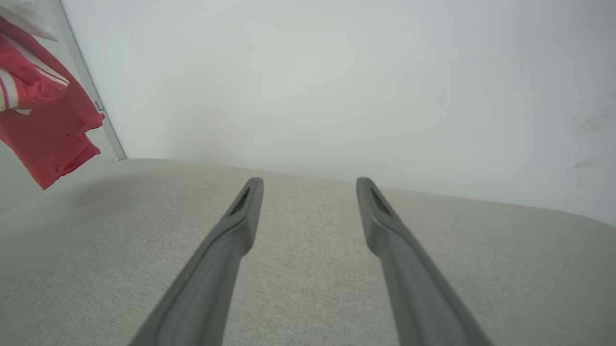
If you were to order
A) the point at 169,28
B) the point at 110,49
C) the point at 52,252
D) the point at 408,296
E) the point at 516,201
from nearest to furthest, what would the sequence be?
the point at 408,296 < the point at 52,252 < the point at 516,201 < the point at 169,28 < the point at 110,49

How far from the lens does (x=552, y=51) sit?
1.327 ft

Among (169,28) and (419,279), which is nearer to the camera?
(419,279)

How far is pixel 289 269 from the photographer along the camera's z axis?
27.4 centimetres

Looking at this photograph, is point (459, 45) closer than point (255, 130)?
Yes

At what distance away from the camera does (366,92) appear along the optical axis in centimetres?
54.0

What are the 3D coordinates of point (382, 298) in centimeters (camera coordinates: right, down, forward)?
(7.8, 13.2, 23.8)

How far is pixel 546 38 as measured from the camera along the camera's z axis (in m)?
0.400

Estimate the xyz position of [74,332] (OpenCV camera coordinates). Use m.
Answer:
(-0.236, 0.166, 0.220)

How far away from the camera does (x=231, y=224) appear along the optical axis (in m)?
0.079

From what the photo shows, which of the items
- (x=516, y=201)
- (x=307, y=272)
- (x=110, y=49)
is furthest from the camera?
(x=110, y=49)

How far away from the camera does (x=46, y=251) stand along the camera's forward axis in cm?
31.5

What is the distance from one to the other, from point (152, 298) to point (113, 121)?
90.3 cm

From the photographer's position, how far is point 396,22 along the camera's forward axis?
1.529ft

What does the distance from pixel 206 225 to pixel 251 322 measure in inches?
6.69

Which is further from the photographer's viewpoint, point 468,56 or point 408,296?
point 468,56

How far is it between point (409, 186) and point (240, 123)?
0.499 meters

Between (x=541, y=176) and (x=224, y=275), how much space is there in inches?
27.28

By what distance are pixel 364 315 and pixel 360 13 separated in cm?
53.4

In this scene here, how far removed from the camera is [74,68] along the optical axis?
74.1 cm

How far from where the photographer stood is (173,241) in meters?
0.321

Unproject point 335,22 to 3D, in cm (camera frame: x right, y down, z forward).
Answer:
(6.2, -31.8, 49.9)

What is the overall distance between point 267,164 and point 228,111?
0.191 meters
